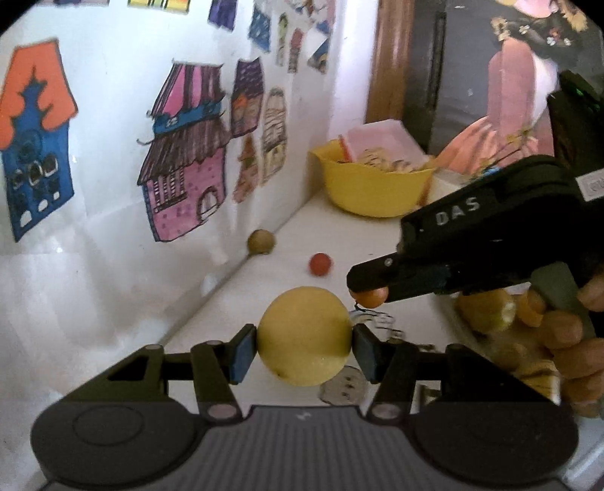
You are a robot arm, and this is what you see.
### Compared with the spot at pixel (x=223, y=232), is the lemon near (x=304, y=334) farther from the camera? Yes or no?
No.

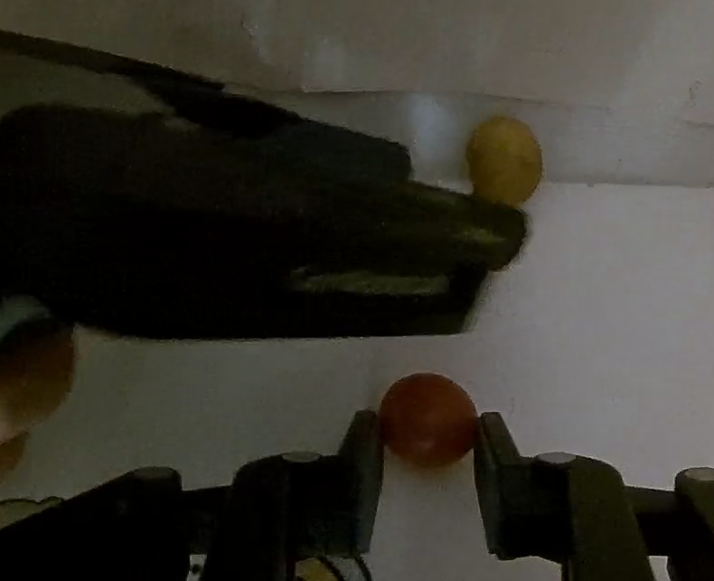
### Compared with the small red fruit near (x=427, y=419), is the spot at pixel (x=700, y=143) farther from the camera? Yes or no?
Yes.

